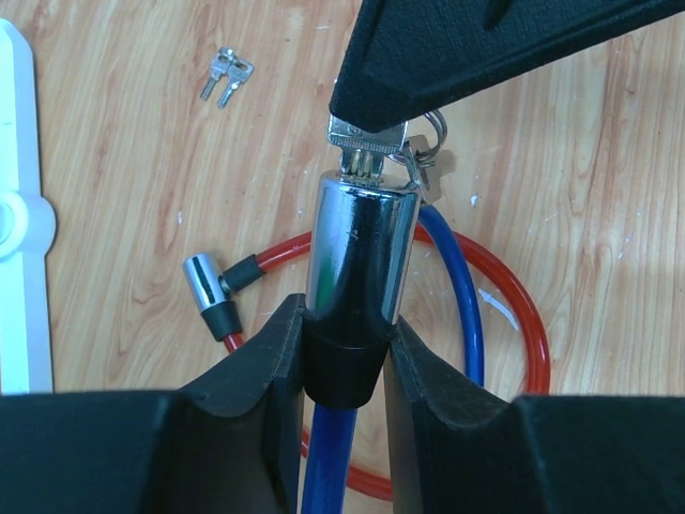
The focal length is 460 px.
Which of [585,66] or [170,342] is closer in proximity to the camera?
[585,66]

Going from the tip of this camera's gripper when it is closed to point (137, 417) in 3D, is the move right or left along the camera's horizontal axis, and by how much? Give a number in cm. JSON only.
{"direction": "left", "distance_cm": 1.9}

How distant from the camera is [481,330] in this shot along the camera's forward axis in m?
0.272

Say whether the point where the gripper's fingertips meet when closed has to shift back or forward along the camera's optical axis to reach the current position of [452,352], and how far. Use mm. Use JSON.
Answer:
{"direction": "forward", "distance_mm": 138}

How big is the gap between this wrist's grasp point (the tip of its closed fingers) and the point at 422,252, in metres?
0.162

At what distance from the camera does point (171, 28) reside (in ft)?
1.281

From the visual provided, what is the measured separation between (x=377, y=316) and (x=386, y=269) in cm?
1.2

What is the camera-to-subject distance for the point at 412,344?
0.110m

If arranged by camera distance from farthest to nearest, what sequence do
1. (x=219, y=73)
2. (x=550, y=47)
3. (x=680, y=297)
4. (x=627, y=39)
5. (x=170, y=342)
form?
(x=219, y=73) → (x=170, y=342) → (x=627, y=39) → (x=680, y=297) → (x=550, y=47)

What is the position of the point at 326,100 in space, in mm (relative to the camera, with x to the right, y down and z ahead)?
(-11, -114, 339)

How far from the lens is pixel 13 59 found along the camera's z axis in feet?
1.320

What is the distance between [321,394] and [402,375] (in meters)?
0.033

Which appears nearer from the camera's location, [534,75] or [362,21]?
[362,21]

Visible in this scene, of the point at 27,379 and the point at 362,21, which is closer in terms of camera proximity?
the point at 362,21

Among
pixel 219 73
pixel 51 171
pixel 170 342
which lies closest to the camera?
pixel 170 342

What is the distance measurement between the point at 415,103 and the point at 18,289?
381 millimetres

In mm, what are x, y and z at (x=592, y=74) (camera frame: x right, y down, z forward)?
(160, -117, 290)

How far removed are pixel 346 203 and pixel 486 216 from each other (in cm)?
21.4

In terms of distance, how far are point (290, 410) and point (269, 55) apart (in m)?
0.334

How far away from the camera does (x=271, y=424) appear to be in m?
0.070

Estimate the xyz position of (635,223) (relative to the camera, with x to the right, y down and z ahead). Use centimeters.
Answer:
(17.5, -2.0, 26.9)

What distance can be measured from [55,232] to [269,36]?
23.8 cm

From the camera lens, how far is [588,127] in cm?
28.5

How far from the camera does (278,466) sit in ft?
0.243

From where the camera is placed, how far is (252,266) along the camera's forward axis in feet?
1.028

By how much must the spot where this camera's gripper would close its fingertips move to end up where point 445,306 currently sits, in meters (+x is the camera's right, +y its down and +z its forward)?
(0.062, 0.012, 0.143)

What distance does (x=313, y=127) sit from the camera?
1.111ft
